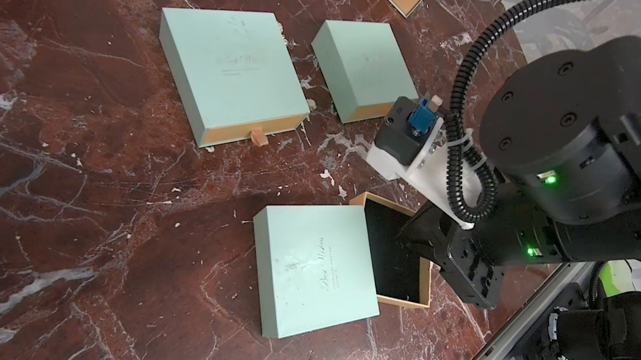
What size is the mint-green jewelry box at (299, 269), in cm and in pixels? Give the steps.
Physical size: about 9.5 cm
Edge pixels: (257, 273), (371, 264)
Apparent size = sqrt((371 - 257)^2 + (273 - 264)^2) = 114 px
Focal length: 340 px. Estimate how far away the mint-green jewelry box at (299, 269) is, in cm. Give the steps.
Depth = focal length * physical size / apparent size = 340 * 9.5 / 114 = 28.3 cm
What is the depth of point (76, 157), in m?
0.23
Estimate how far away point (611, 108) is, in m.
0.13
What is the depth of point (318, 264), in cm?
27.3
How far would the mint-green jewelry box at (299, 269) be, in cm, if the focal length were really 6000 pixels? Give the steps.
Depth = focal length * physical size / apparent size = 6000 * 9.5 / 114 = 500.0 cm
